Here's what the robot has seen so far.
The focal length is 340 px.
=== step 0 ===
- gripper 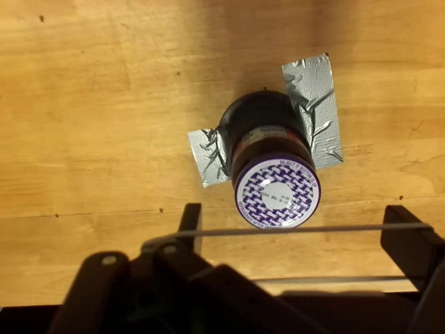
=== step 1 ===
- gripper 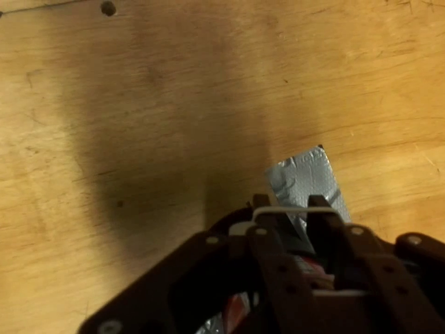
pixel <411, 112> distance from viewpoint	257 mm
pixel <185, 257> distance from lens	109 mm
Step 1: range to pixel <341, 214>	259 mm
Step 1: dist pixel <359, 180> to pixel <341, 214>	30 mm
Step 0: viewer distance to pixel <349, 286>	453 mm
